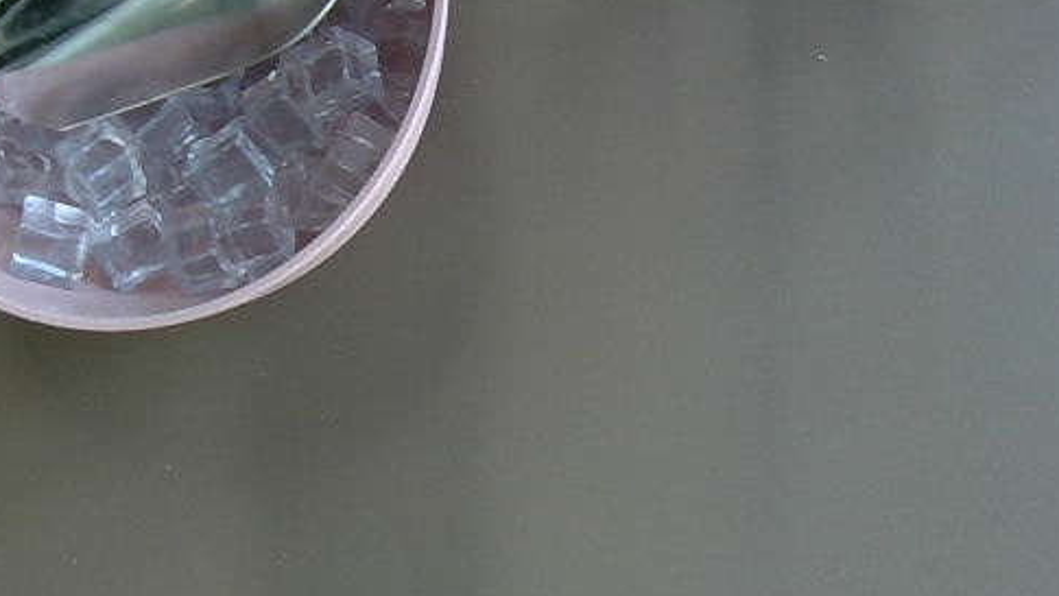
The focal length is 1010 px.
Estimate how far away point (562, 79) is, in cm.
37.3
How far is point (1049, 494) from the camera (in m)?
0.347
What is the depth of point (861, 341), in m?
0.357
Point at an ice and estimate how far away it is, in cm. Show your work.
Position in the image: (55, 232)
Edges: (42, 283), (61, 204)
Span in pixels = √((61 - 42)² + (283 - 204)²) = 81 px
Physical span ≈ 2.8 cm
Depth = focal length · physical span / span in pixels = 1010 · 2.8 / 81 = 34.9 cm
